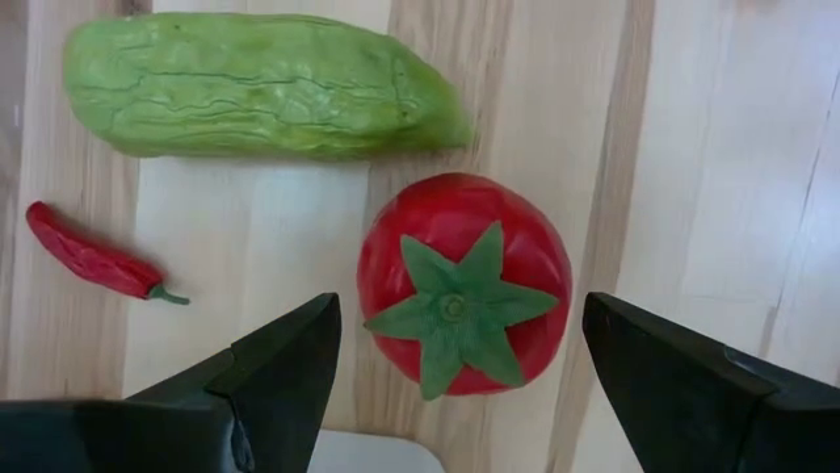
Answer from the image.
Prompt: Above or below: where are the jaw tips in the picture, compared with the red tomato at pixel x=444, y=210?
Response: Below.

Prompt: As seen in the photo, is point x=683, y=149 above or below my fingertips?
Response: Above.

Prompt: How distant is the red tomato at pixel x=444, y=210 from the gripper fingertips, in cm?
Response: 2.8 cm.

